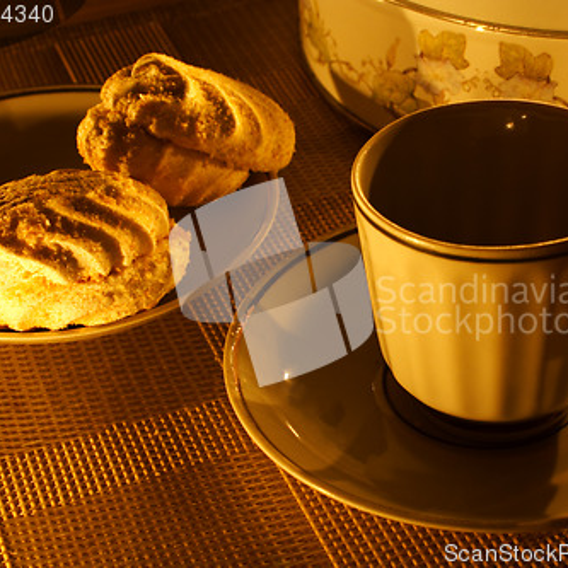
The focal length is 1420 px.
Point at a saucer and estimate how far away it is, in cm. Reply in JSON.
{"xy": [510, 480], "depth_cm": 38.1}
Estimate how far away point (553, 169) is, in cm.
40.2
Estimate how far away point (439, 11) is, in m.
0.479
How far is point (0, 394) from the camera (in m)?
0.451
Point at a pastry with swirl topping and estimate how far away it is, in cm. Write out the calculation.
Pixel: (185, 130)
Endpoints: (84, 118), (294, 144)
Size in pixels = sqrt((294 - 84)**2 + (144 - 118)**2) = 212 px
Physical size ~ 7.0 cm
Distance from the camera = focal length * physical size / size in pixels = 1420 * 7.0 / 212 = 46.9 cm
